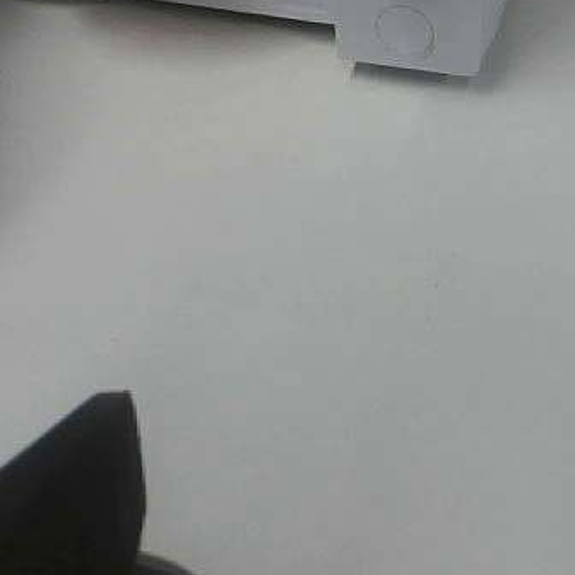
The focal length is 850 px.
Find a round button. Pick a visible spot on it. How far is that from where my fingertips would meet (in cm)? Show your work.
Where the fingertips would meet: pixel (386, 438), depth ≈ 12.0 cm
Round button: pixel (404, 29), depth ≈ 51.8 cm
Ahead = object depth - fingertip depth = 51.8 - 12.0 = 39.8 cm
Right of the fingertips ≈ 1.2 cm
Down from the fingertips ≈ -14.4 cm
Straight-line distance = √(ahead² + right² + down²) = √(39.8² + 1.2² + (-14.4)²) = 42.3 cm
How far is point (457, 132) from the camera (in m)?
0.524
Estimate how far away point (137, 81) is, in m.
0.568
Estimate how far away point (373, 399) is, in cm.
40.3
